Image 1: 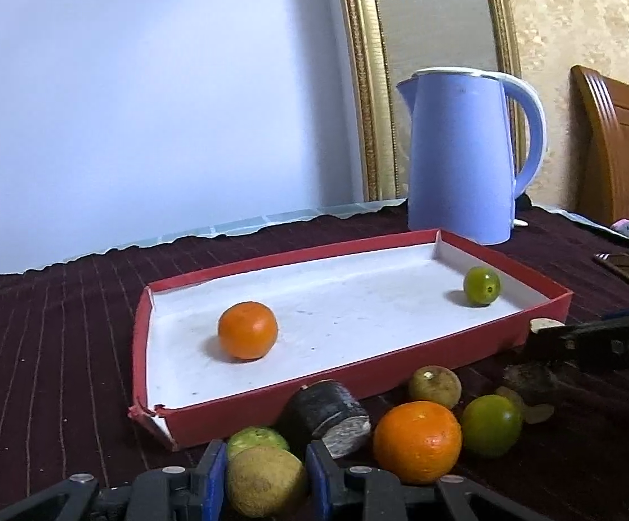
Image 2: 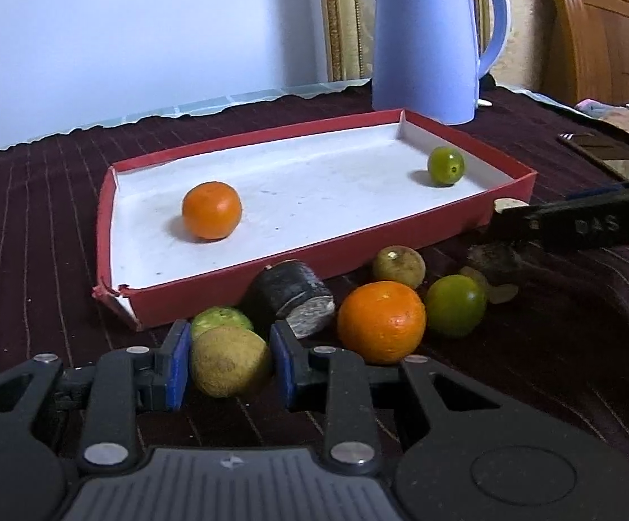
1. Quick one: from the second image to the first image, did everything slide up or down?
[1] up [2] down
[2] down
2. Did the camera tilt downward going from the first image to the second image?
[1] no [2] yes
[2] yes
